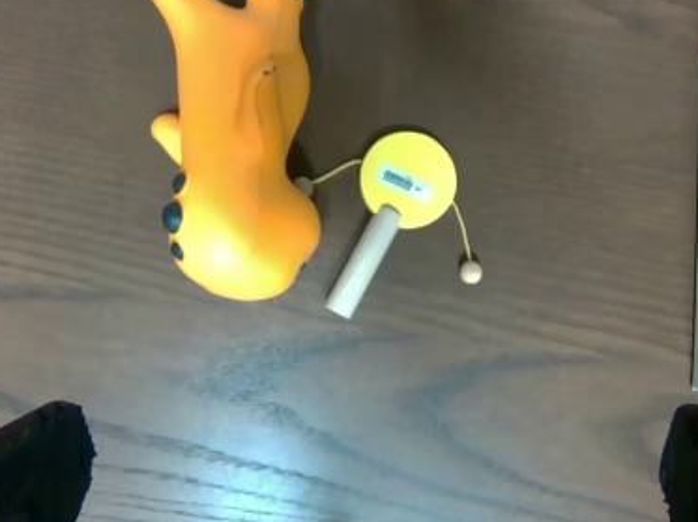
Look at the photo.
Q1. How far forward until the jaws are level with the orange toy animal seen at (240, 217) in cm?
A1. Around 15.6 cm.

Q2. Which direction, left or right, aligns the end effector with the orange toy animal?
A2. Left.

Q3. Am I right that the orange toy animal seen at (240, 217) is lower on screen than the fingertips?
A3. No.

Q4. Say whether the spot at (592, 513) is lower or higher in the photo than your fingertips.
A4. Lower.

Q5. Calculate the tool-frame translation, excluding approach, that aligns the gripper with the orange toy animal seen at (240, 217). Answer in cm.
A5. 5.2 cm to the left; 3.7 cm down.

